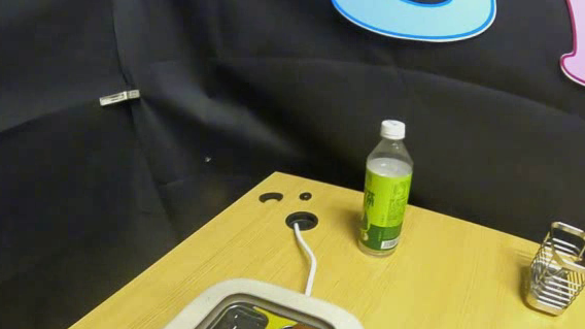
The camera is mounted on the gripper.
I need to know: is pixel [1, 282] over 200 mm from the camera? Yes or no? Yes.
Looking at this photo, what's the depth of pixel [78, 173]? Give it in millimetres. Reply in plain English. The depth of pixel [78, 173] is 605 mm.
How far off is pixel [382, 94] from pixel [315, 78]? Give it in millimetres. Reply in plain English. Measured point to point, pixel [315, 78] and pixel [382, 94] are 130 mm apart.
